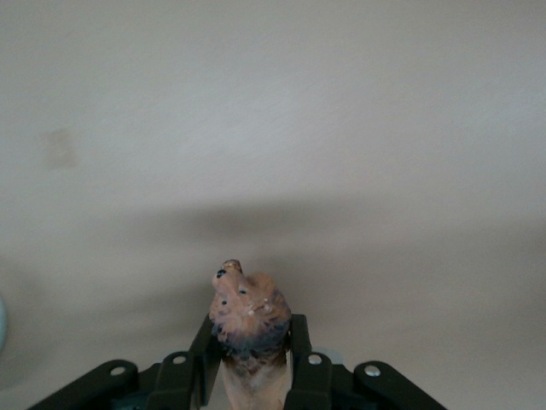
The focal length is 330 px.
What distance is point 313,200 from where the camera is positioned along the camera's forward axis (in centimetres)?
27.9

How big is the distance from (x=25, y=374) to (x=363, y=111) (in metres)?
0.354

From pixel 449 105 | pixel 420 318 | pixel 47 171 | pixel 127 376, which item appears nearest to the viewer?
pixel 127 376

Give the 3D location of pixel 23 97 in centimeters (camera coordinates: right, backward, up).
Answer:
(-19.0, -24.7, 8.3)

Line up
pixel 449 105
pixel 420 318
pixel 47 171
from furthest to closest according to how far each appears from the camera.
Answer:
1. pixel 420 318
2. pixel 449 105
3. pixel 47 171

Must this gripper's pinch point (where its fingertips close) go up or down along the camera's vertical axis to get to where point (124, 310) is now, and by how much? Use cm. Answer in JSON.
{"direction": "down", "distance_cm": 2.2}

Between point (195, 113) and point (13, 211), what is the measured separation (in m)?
0.161

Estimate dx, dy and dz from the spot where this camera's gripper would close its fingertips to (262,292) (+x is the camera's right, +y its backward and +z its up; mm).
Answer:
(5, 28, 28)

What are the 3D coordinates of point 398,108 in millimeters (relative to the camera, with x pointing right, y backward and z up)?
(104, -277, 85)

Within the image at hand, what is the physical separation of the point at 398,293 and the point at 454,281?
54 mm

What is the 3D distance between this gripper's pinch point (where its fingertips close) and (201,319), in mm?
132

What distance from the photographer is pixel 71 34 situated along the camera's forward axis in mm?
245

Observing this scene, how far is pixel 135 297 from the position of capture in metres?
0.273

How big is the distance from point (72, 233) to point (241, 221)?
0.440 feet

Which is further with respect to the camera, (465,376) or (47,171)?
(465,376)

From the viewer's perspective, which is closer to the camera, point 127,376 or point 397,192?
point 127,376

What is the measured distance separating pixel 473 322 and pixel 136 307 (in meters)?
0.304

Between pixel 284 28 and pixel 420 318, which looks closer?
pixel 284 28

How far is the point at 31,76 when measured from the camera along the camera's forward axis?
24.5 centimetres

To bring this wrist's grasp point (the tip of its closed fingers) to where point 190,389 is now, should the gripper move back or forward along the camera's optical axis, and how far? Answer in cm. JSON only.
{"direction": "back", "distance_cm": 6.8}

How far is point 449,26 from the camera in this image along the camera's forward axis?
27.3cm

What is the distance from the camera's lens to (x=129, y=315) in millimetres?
274

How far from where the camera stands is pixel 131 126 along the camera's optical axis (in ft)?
0.844

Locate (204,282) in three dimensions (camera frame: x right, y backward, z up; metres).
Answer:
(-0.060, -0.278, -0.062)

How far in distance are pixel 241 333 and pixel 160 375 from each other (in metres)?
0.032

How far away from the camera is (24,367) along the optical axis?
27.0 cm

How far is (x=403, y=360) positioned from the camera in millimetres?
306
